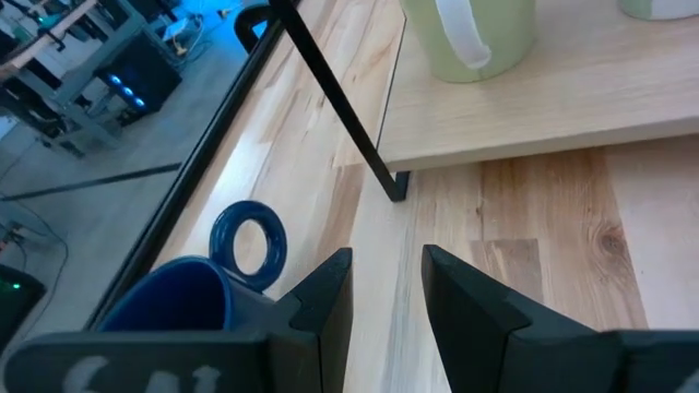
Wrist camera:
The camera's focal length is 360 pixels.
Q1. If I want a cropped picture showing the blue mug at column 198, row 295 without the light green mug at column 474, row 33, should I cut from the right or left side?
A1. right

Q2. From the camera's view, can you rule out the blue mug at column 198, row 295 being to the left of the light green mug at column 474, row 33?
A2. no

